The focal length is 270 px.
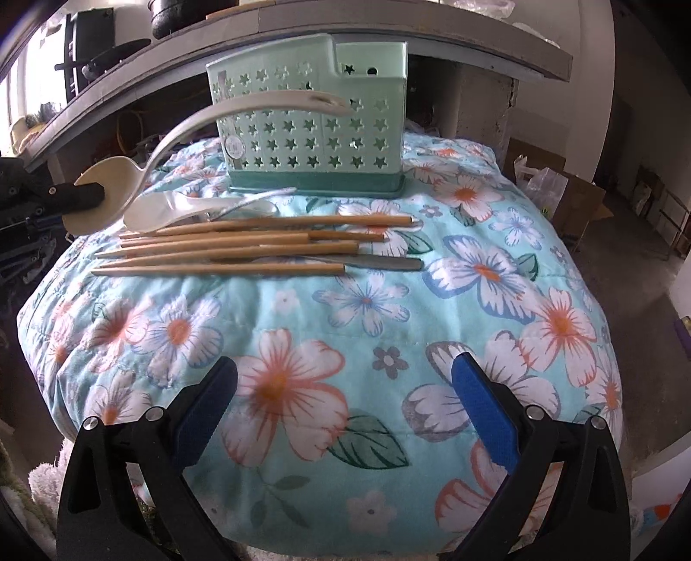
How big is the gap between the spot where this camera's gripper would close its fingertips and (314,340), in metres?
0.018

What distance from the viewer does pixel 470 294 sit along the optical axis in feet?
0.456

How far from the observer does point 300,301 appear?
0.497ft

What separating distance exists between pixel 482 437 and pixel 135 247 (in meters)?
0.276

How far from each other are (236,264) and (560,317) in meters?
0.217

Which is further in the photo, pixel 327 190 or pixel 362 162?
pixel 327 190

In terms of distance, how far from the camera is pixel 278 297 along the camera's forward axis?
15.4cm

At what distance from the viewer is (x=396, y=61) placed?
169mm

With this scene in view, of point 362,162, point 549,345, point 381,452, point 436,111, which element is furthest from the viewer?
point 436,111

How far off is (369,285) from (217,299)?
0.094m

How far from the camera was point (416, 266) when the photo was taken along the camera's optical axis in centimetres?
16.1

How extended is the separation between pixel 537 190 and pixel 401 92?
1.831ft

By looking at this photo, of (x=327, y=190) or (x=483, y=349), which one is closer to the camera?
(x=483, y=349)

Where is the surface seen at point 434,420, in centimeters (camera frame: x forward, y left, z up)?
(9.3, -3.7, -5.5)

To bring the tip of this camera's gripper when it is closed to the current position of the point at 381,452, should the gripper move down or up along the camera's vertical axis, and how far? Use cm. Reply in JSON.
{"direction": "down", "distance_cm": 2.7}

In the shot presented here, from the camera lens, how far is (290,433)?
0.094 meters

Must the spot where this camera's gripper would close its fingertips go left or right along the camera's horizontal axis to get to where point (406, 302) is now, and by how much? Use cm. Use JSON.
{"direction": "right", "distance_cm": 3.5}

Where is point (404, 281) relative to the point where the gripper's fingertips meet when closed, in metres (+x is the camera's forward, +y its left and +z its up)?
(0.027, -0.036, 0.039)

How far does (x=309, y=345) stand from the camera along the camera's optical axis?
12.9 centimetres

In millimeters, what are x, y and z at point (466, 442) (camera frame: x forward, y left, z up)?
(84, -49, -63)

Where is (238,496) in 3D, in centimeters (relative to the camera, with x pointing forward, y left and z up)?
(7.1, 4.0, -8.1)

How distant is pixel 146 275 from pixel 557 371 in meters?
0.280

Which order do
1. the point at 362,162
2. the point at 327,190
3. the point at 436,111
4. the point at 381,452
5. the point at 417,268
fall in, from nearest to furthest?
the point at 381,452 < the point at 417,268 < the point at 362,162 < the point at 327,190 < the point at 436,111

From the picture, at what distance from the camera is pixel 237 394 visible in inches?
4.22

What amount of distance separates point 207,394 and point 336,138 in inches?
7.65

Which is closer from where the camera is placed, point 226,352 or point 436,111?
point 226,352

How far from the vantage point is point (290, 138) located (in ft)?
0.643
